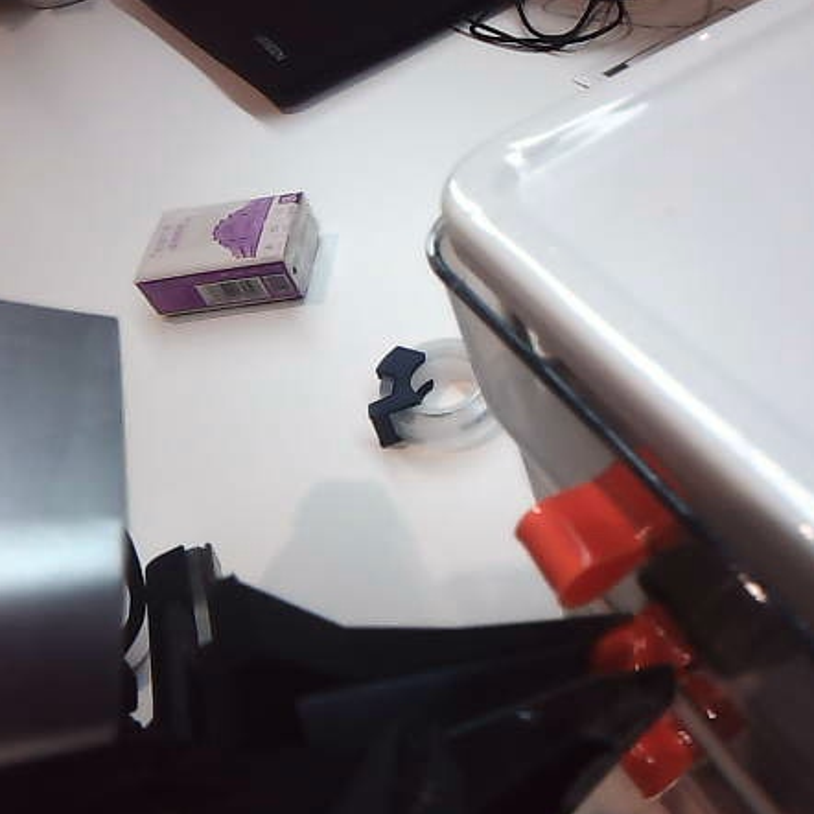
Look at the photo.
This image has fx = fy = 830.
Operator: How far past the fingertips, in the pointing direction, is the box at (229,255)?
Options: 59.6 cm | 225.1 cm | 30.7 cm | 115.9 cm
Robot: 30.7 cm
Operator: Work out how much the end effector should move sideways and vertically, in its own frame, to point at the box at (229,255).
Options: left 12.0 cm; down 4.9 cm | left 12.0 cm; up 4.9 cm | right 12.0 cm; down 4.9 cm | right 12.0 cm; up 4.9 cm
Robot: left 12.0 cm; down 4.9 cm
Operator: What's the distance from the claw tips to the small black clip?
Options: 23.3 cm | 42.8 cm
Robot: 23.3 cm
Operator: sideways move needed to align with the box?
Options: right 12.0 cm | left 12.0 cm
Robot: left 12.0 cm
